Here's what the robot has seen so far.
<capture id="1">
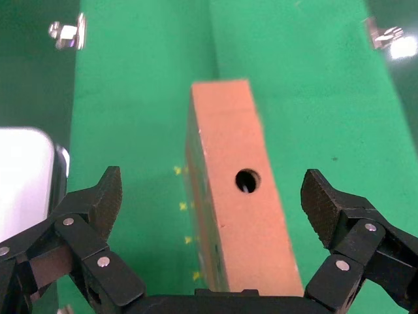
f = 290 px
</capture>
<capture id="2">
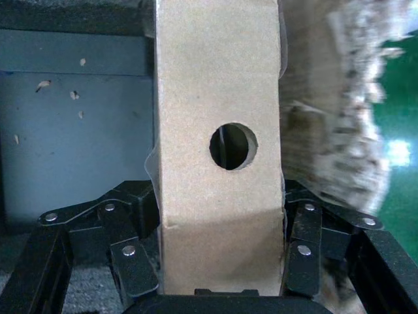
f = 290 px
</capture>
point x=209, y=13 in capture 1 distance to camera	23.5 inches
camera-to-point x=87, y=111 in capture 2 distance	12.1 inches
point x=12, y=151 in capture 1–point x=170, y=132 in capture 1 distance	11.3 inches
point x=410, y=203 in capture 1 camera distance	18.3 inches
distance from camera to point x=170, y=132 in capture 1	19.8 inches
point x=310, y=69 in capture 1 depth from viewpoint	22.0 inches
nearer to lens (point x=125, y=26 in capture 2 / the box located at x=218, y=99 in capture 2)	the box located at x=218, y=99 in capture 2
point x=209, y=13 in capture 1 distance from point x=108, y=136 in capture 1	13.1 inches
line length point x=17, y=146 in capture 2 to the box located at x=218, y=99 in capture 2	11.0 inches
